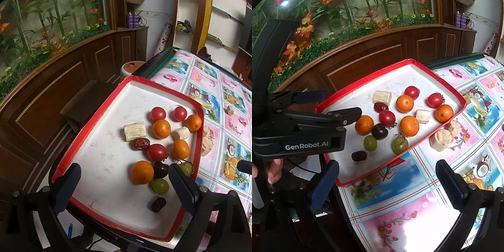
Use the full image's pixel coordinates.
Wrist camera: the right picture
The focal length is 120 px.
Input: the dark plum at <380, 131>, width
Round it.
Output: 1 inch
